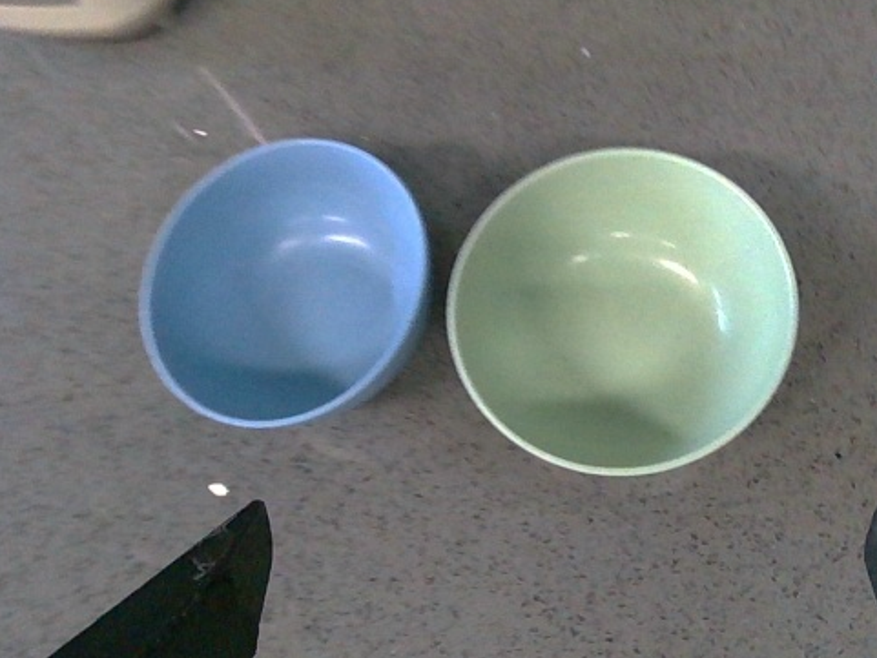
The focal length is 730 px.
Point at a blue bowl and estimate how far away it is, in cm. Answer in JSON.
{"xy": [283, 279], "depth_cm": 36.0}
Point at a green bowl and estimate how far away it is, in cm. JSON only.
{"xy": [622, 308], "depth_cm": 32.8}
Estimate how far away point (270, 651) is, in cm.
32.9
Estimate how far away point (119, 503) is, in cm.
35.9
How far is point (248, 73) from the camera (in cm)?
41.2
